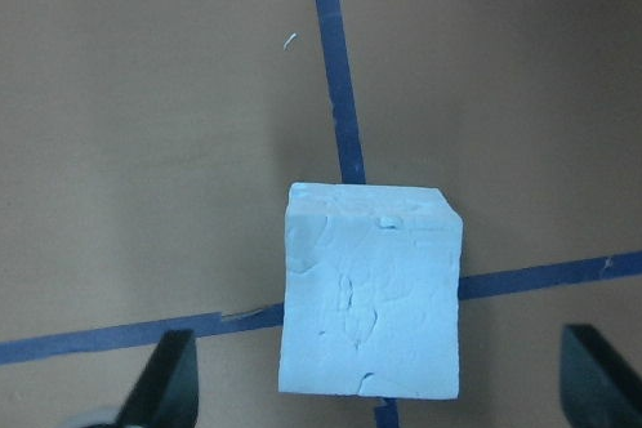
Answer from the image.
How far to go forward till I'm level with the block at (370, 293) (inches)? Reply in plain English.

1.3 in ahead.

